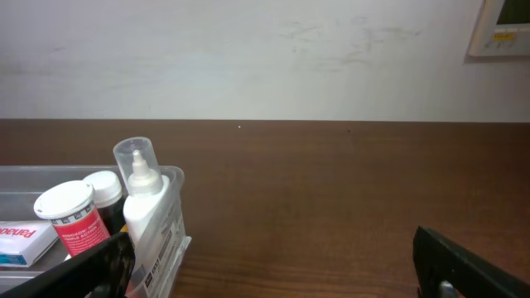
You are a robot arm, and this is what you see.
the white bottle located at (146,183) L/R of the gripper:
left
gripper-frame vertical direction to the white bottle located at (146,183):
down
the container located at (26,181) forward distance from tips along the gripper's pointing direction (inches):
7
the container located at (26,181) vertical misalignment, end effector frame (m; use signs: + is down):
0.09
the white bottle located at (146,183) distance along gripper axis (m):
0.12
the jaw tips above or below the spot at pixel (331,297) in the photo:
above
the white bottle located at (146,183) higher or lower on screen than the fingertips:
higher
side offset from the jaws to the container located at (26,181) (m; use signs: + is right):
-0.26
